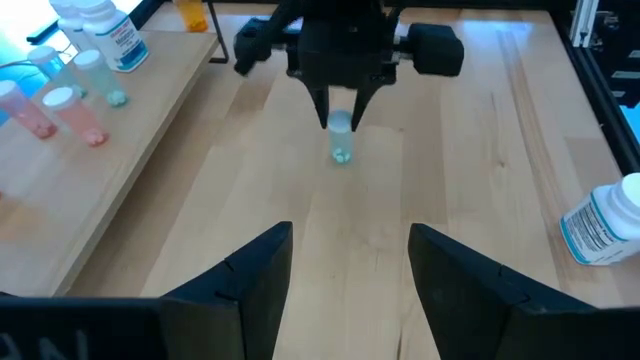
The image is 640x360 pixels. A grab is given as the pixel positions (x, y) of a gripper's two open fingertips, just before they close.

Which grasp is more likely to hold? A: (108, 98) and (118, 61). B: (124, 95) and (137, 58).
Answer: A

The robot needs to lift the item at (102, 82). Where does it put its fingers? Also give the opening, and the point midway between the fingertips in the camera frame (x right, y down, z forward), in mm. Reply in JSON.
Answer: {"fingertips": [[82, 90], [124, 71]], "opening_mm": 50, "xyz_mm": [-253, -119, 370]}

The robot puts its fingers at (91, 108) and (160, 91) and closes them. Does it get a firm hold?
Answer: No

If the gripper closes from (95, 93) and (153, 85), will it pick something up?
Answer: No

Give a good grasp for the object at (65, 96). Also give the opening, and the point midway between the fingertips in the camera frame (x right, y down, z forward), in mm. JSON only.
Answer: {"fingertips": [[55, 132], [102, 106]], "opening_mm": 50, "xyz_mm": [-253, -67, 333]}

